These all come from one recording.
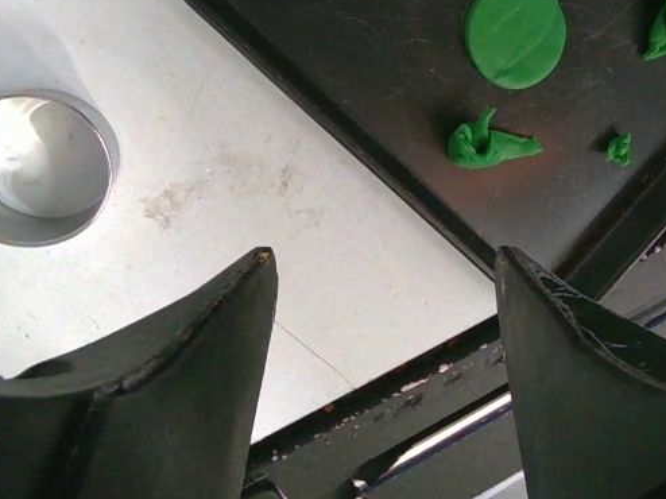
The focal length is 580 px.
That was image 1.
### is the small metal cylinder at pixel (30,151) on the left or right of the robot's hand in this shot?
Left.

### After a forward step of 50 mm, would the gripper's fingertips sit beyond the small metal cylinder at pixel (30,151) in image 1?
No.

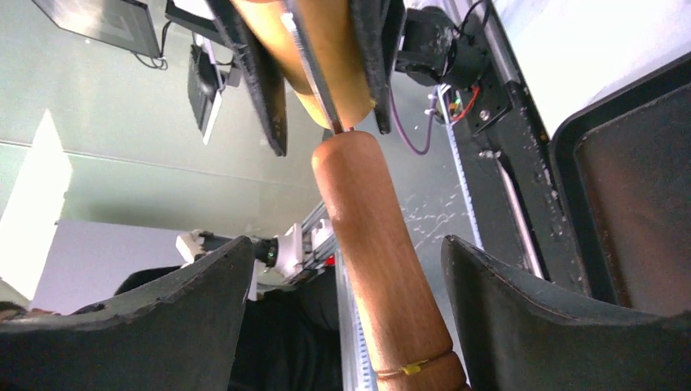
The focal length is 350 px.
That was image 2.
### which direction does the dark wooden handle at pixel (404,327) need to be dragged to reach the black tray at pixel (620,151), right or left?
Right.

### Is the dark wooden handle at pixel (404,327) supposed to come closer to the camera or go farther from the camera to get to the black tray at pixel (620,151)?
Farther.

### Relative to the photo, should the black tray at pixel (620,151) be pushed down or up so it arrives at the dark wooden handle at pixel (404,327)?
Down.

